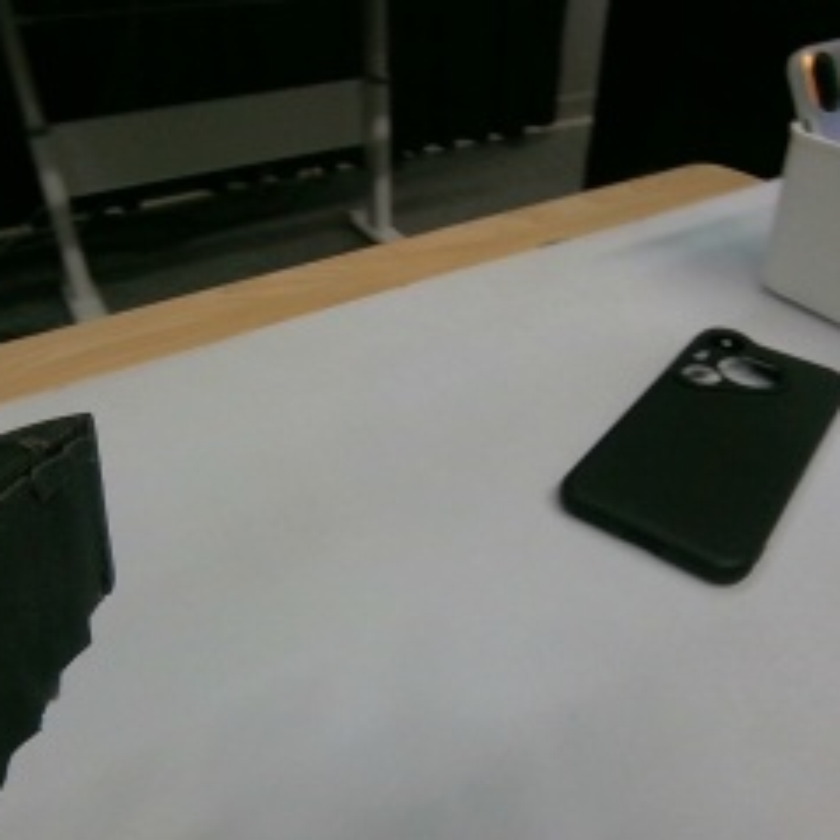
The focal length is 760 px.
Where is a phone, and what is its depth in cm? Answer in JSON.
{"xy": [680, 481], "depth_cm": 30.4}
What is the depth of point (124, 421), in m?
0.348
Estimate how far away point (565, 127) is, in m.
2.755
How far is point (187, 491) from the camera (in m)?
0.311
